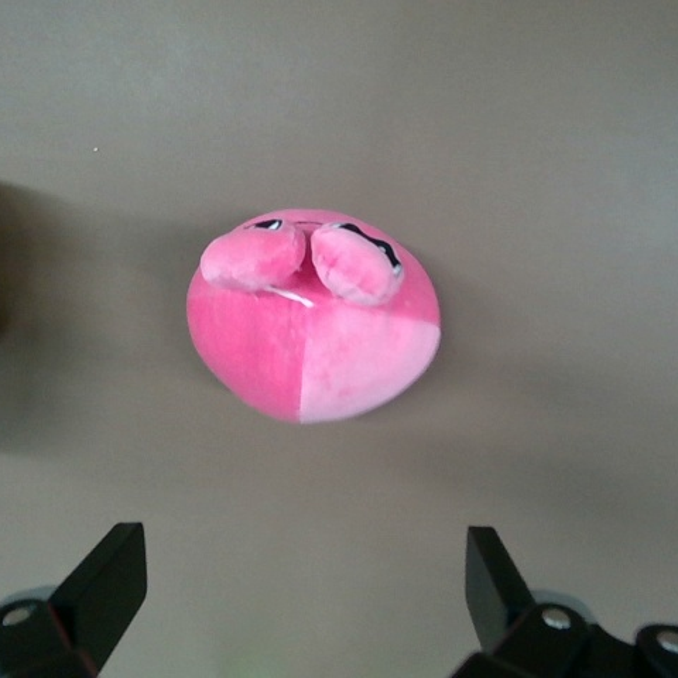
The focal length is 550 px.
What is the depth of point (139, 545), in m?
0.147
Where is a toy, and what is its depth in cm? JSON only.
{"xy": [314, 311], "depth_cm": 33.4}
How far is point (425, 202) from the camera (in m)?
0.456
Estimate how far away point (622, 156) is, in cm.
44.0
